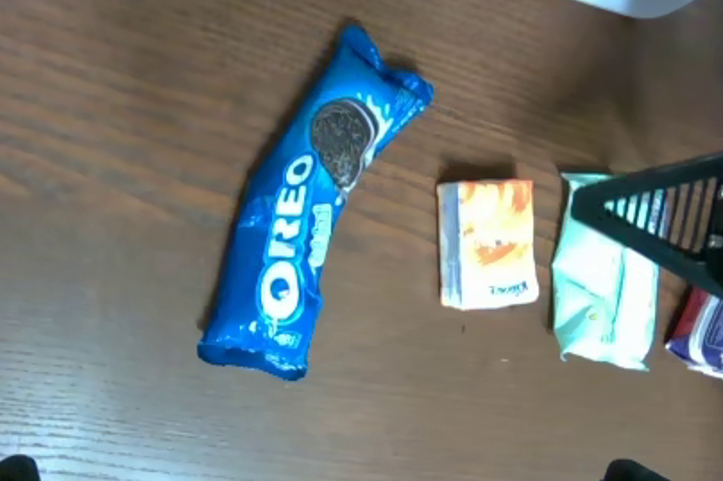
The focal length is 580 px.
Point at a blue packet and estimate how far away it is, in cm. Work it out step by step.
Pixel: (369, 97)
Endpoints: (237, 365), (379, 56)
Span in the image = sqrt((379 - 237)^2 + (365 - 56)^2) = 340 px
Physical span: about 18.5 cm
Distance = focal length * physical span / span in the image = 580 * 18.5 / 340 = 31.6 cm
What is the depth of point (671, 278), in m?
0.409
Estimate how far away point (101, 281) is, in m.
0.303
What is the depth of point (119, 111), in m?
0.299
